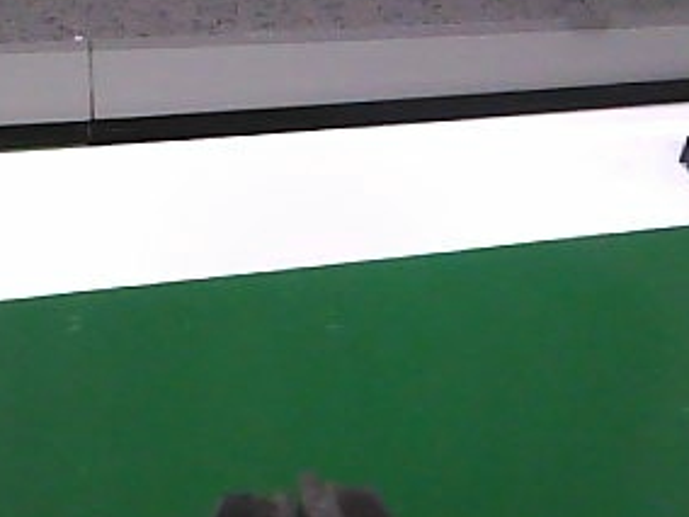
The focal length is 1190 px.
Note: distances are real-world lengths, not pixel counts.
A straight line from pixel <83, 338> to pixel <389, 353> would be 96 mm long.
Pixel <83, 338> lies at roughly 366 mm from the camera.
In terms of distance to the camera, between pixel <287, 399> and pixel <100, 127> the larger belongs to pixel <100, 127>.
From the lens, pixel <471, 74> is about 602 mm away.
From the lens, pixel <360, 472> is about 338 mm away.
